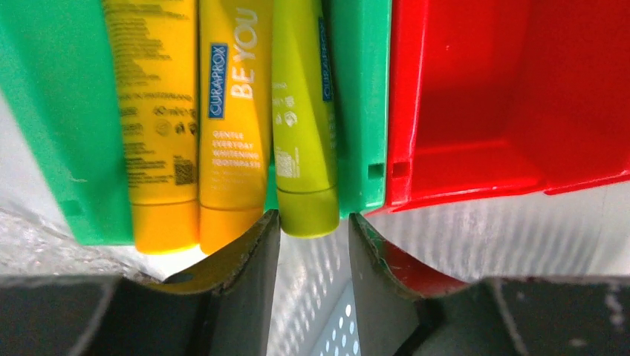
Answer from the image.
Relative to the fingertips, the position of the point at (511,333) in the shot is lower.
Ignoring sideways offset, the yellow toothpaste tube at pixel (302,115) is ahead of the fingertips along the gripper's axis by 19 mm.
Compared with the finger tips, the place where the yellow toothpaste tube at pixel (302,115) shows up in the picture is higher.
